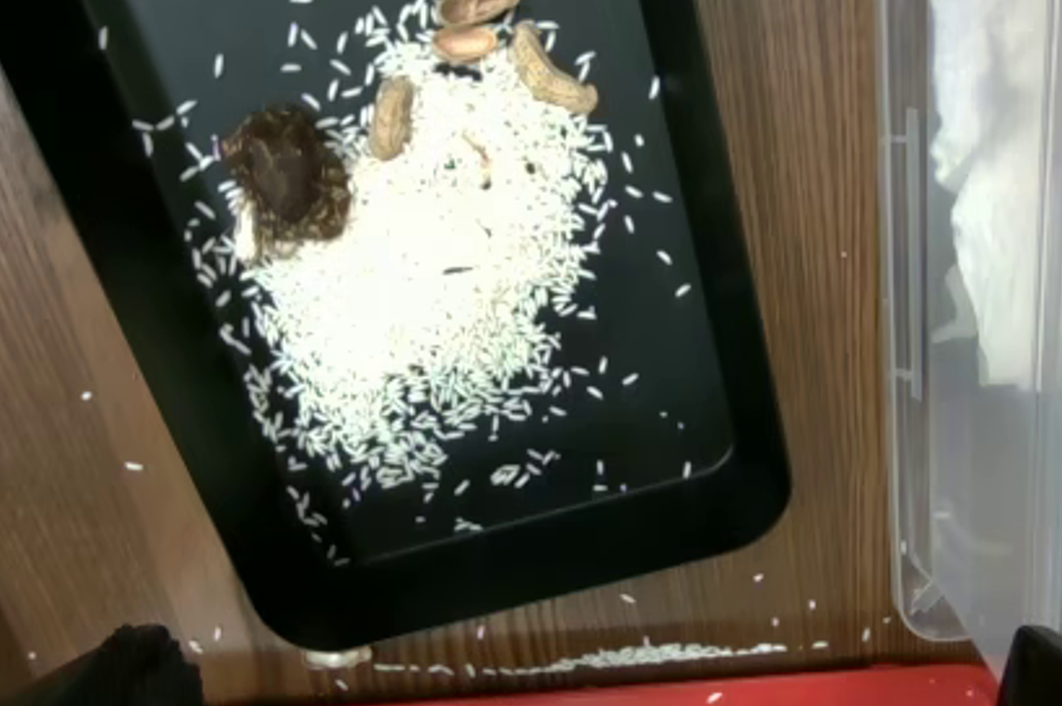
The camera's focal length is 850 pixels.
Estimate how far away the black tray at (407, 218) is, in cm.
26.6
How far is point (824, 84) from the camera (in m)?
0.28
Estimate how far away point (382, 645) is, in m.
0.34
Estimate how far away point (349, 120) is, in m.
0.27
